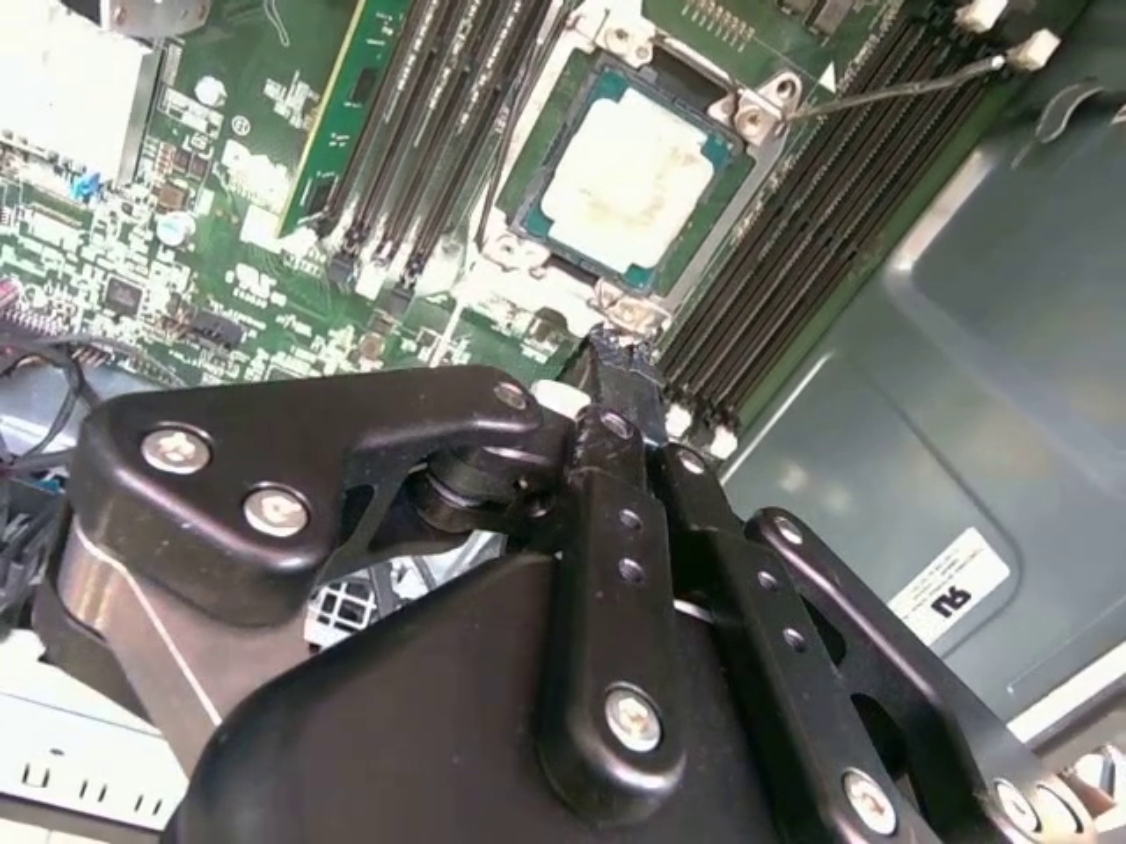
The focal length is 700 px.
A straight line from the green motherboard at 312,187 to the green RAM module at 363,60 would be 3.7cm long.
